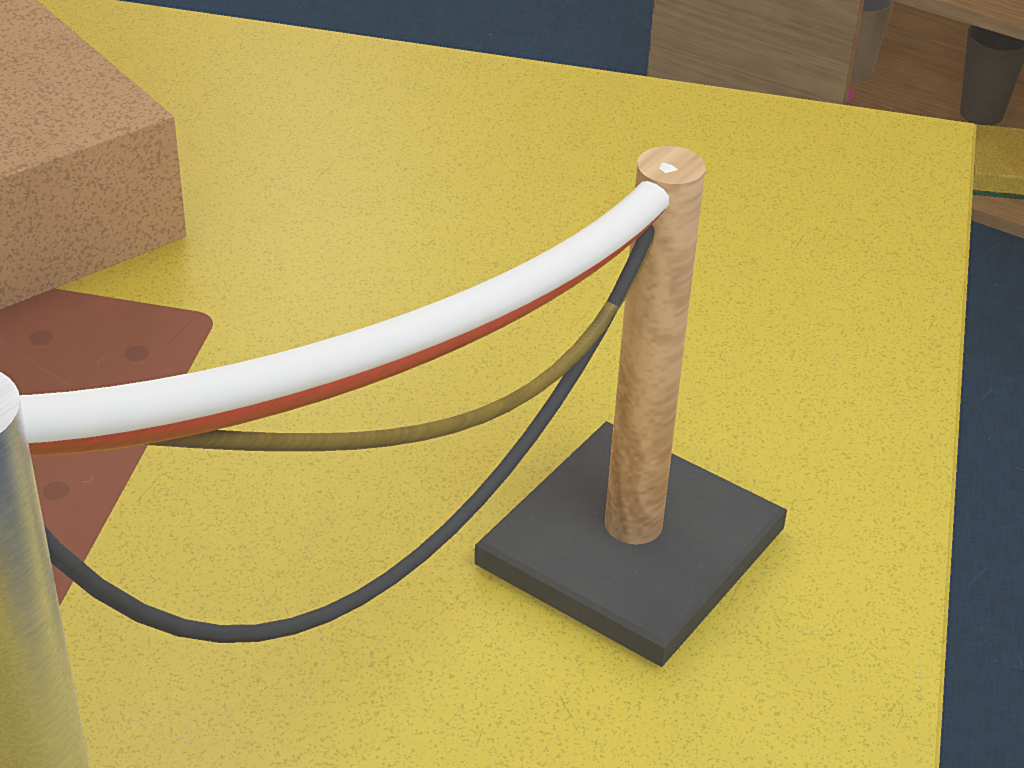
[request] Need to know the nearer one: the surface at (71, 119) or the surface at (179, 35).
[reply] surface at (71, 119)
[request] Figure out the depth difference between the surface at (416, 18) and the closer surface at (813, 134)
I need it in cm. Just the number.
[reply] 150.4
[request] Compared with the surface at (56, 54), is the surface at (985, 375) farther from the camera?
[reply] yes
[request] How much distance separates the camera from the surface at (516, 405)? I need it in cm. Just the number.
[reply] 60.0
